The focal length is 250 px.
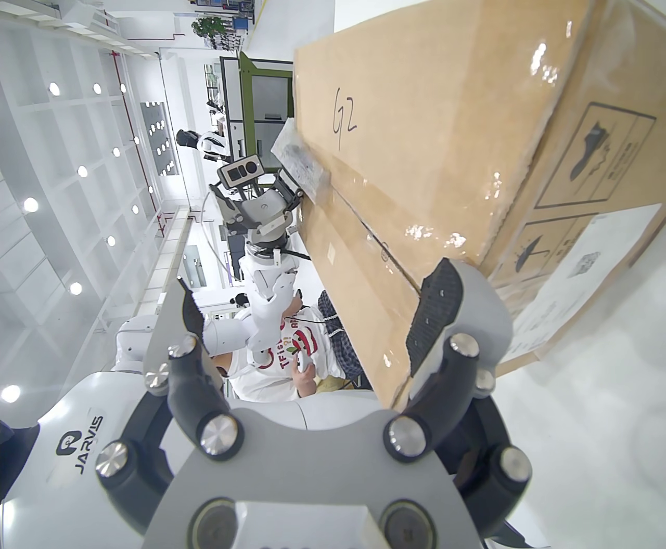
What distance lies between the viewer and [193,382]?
7.0 cm

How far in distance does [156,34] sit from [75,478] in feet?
24.220

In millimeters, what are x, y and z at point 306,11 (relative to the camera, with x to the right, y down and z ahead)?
(-143, -2439, 2219)

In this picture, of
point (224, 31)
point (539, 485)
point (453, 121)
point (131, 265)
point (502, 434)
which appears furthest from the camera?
point (131, 265)

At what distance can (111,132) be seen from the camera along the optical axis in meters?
4.947

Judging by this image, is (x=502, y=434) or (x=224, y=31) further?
(x=224, y=31)

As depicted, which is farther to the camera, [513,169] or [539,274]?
[539,274]

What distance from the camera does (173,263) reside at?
5.721 meters

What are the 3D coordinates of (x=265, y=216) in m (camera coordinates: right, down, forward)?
(-0.076, -0.066, 0.331)

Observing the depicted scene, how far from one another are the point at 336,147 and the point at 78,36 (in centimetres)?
686.8

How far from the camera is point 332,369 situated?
100.9cm

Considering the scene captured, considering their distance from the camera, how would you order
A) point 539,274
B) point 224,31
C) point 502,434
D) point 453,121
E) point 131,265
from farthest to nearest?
point 131,265, point 224,31, point 539,274, point 453,121, point 502,434

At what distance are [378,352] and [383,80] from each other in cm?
17.1

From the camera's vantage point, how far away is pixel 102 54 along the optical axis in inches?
184.42

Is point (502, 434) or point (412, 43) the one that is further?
point (412, 43)

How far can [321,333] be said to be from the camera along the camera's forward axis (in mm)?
1010

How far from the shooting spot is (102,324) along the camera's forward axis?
13.991 ft

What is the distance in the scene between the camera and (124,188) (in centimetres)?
522.2

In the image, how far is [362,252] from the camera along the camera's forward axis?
0.606ft

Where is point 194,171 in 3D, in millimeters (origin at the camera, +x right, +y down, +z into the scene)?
(-2966, -2212, 5725)

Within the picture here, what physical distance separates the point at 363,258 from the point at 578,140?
0.437 feet

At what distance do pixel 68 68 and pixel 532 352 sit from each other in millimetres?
6957

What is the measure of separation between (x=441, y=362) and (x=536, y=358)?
19.9 cm
